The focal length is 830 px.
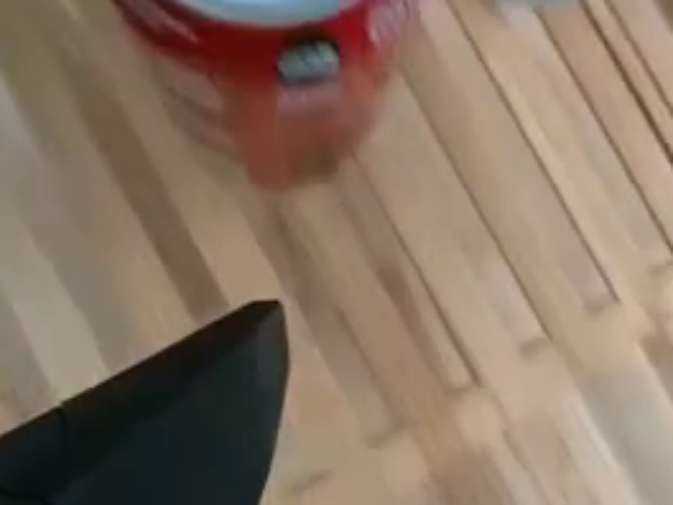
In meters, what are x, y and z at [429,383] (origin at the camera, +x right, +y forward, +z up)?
(0.030, 0.261, -0.041)

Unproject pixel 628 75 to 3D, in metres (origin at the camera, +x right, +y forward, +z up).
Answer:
(0.103, 0.276, 0.063)

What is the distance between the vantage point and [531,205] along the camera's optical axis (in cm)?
27.0

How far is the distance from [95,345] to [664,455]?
12.09 inches

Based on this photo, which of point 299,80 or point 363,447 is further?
point 363,447

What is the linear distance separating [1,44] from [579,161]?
0.184 metres

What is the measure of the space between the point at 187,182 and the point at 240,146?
50mm

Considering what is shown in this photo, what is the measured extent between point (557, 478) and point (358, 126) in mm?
274

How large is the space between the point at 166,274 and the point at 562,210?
12.6 centimetres

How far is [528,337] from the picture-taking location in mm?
264

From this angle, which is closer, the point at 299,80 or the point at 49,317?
the point at 299,80

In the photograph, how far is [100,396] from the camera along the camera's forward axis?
0.273 ft

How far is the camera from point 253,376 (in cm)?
9.7

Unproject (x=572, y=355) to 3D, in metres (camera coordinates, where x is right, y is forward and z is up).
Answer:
(0.077, 0.263, -0.034)

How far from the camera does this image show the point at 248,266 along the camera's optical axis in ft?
0.866

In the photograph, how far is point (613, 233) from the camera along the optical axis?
0.269m

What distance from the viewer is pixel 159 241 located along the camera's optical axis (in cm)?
26.5

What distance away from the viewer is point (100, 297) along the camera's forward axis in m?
0.262

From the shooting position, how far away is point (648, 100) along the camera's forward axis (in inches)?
10.84

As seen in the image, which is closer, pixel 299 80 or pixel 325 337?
pixel 299 80

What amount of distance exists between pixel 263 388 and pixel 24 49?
8.07 inches
